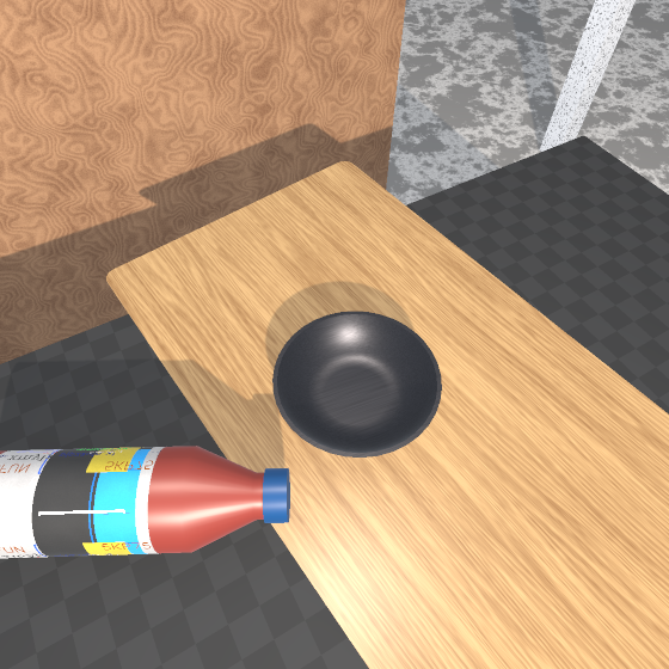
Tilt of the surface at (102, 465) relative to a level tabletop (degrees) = 21
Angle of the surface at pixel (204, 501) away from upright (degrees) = 57
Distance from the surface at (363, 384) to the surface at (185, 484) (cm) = 14.5
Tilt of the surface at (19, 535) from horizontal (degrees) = 53
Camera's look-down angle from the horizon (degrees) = 54
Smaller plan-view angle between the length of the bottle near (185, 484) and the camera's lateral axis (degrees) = 2
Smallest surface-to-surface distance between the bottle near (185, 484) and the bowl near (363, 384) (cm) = 2.0
